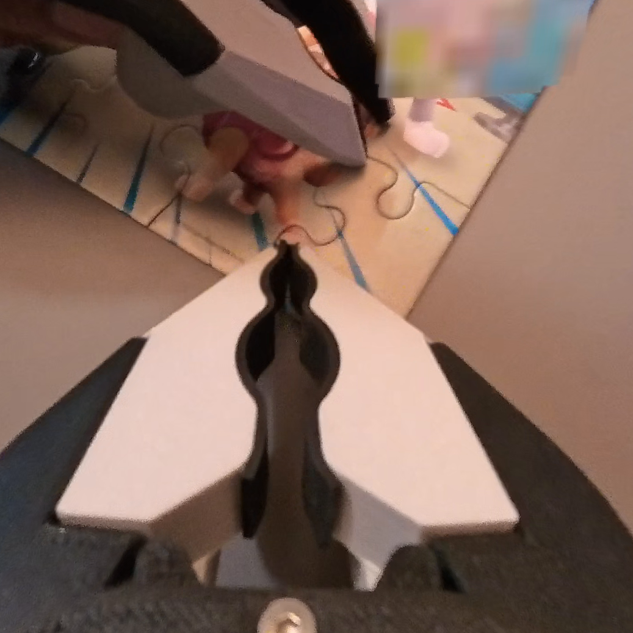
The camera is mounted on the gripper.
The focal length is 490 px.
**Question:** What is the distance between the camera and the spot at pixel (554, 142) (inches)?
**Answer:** approx. 6.4 in

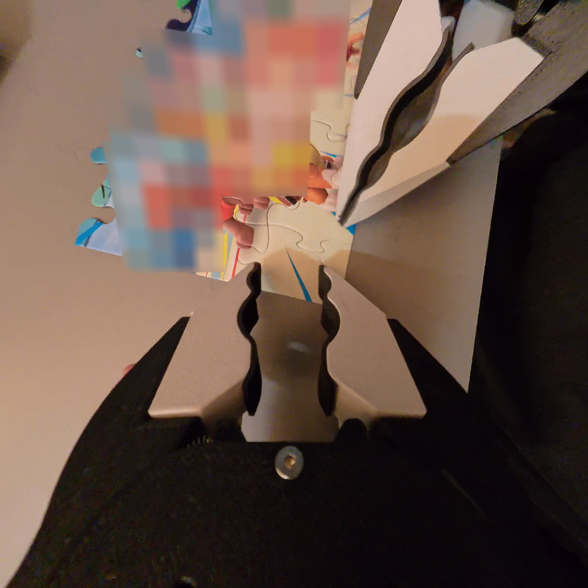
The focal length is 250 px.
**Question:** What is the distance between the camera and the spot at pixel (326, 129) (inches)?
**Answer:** approx. 7.2 in

